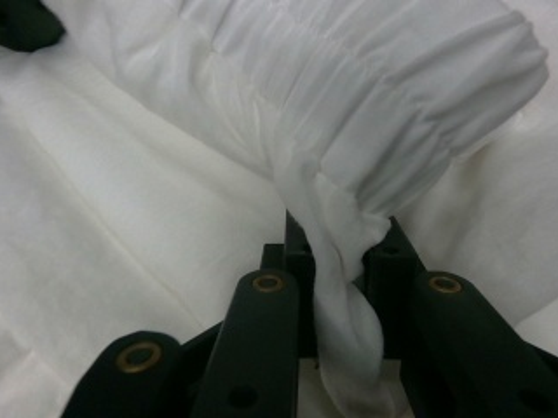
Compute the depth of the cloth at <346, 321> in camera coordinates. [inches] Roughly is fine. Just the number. 3
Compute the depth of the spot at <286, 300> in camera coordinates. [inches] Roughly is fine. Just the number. 3
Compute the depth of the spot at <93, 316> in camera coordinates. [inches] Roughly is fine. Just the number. 5
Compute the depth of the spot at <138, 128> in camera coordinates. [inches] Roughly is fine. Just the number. 6
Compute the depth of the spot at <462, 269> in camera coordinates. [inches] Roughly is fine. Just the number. 5
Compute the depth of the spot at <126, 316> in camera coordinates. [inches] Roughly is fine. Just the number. 5
